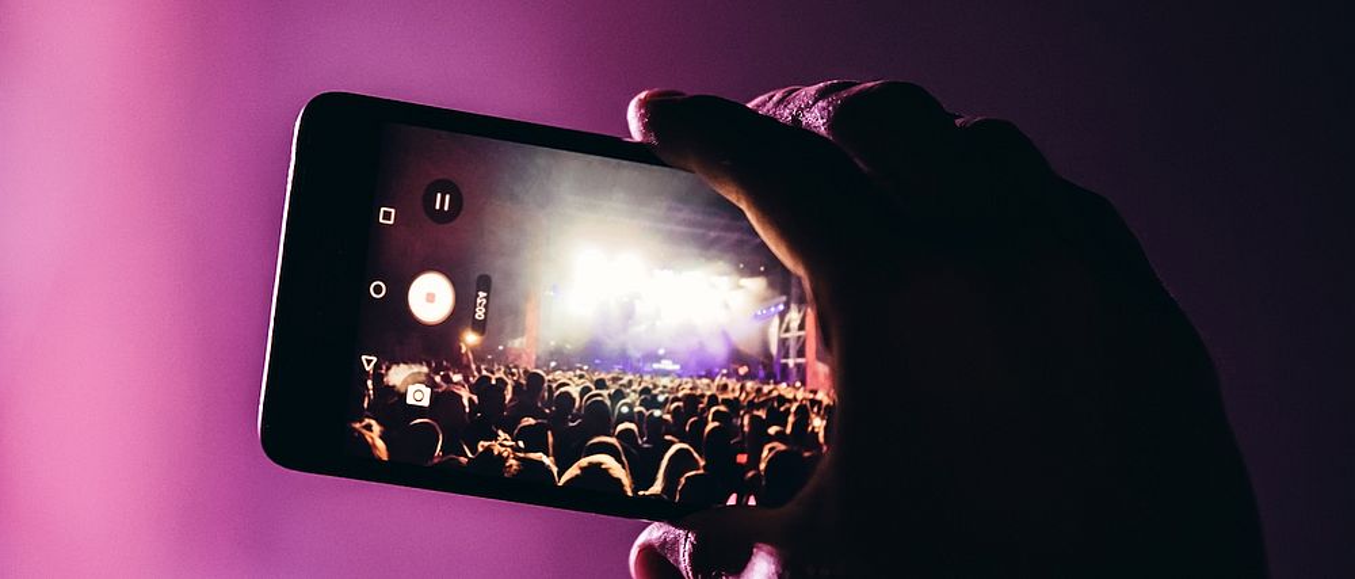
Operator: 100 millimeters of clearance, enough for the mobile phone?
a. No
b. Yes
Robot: b.
